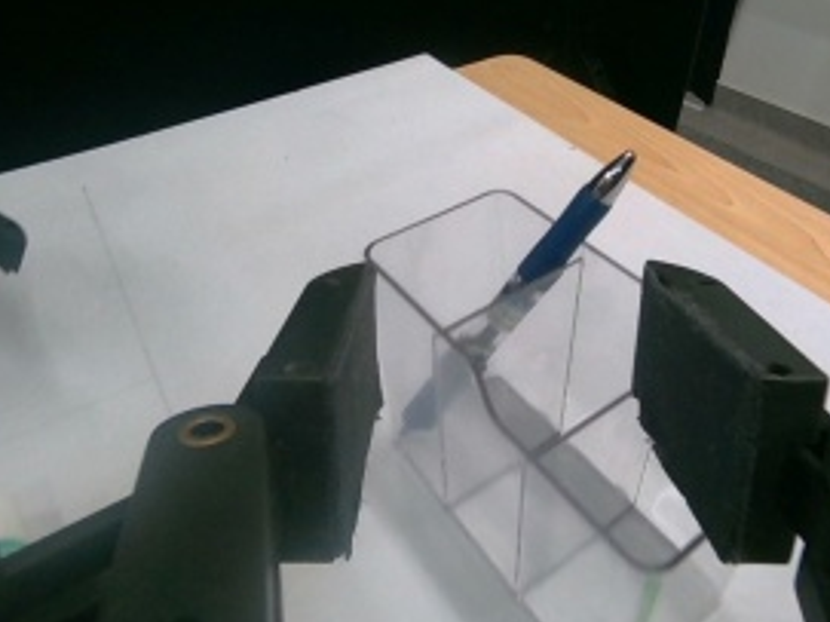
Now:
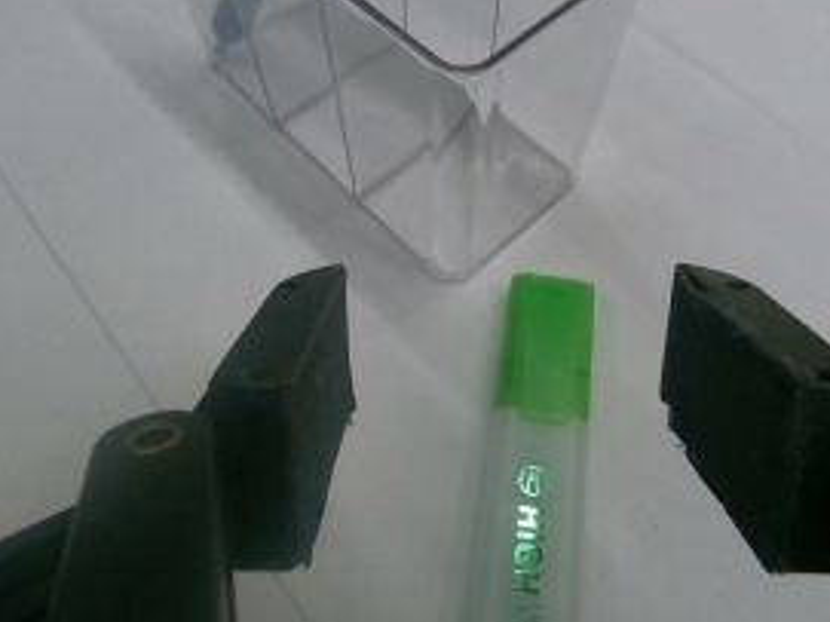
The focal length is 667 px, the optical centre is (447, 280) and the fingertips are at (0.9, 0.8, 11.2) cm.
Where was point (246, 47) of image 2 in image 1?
[435, 438]
